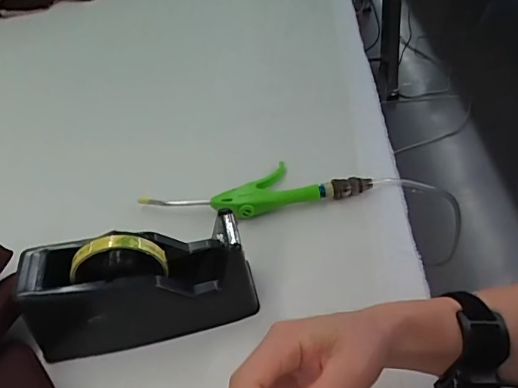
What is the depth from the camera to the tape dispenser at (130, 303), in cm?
41.7
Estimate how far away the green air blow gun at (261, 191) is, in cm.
55.5
